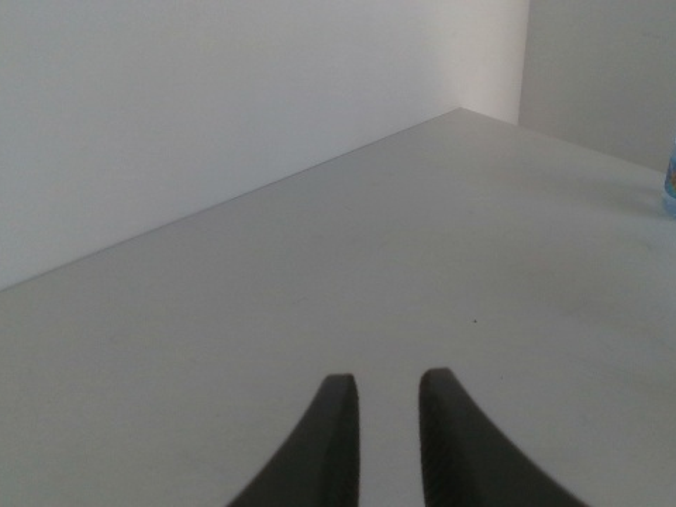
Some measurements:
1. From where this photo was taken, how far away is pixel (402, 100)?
Depth: 87.6 cm.
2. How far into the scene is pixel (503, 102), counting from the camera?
Somewhere near 103.4 cm.
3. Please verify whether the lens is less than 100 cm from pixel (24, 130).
Yes
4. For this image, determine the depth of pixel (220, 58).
I'd say 67.5 cm.
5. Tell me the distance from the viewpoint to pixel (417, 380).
Around 49.4 cm.
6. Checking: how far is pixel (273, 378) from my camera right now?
51.1 cm from the camera.
